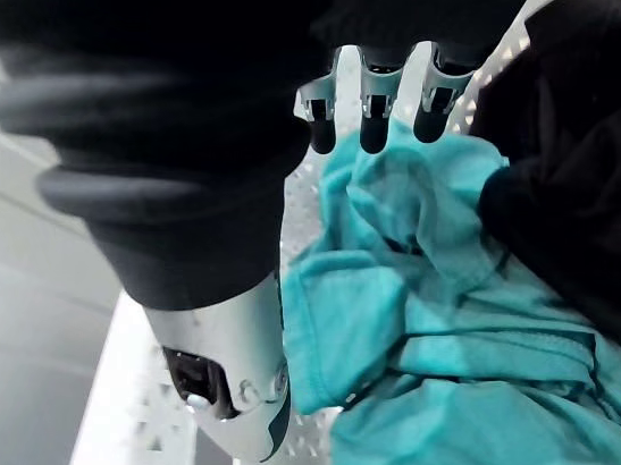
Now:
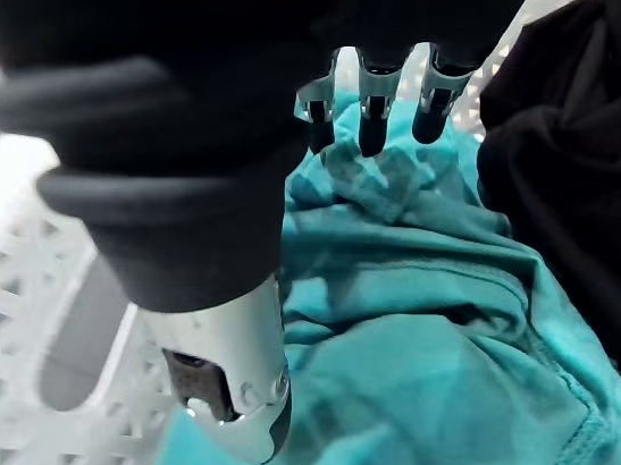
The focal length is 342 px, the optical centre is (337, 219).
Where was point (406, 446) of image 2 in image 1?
out of view
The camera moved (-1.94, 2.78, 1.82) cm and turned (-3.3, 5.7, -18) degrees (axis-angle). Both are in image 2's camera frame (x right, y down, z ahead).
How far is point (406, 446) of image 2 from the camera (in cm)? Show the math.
In image 1: out of view, so can't triangulate
Estimated depth ≈ 11.4 cm
